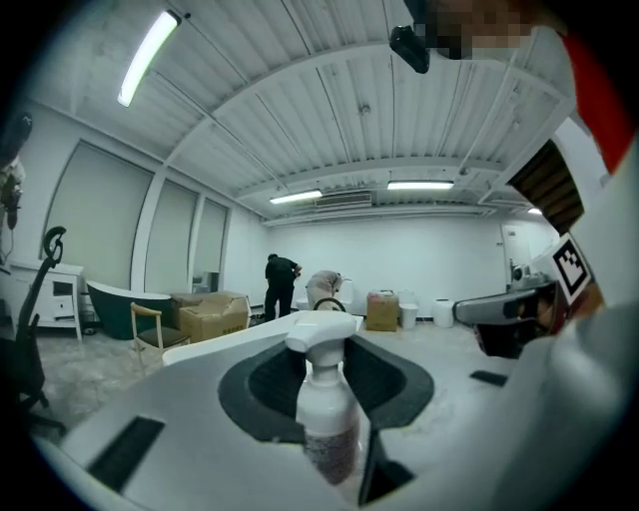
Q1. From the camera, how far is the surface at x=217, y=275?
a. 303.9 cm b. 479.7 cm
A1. a. 303.9 cm

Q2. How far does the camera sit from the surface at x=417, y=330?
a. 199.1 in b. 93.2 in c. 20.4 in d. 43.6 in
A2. b. 93.2 in

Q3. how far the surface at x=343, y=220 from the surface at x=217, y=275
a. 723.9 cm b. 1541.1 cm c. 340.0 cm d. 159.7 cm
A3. c. 340.0 cm

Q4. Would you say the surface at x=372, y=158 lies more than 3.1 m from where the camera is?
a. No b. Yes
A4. a. No

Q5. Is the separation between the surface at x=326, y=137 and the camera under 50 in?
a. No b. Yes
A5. a. No

